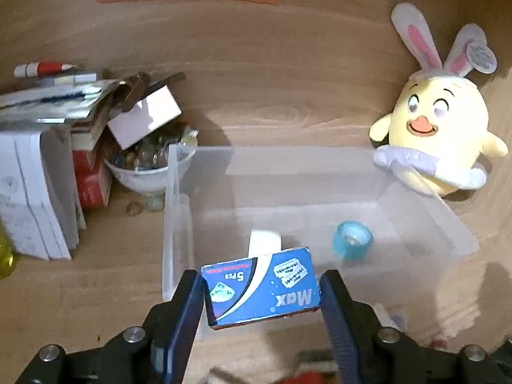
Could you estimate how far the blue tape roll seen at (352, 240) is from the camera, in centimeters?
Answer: It's about 29.1 centimeters away.
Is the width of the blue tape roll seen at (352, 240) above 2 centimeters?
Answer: Yes.
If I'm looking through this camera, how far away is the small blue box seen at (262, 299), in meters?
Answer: Maybe 0.110 meters.
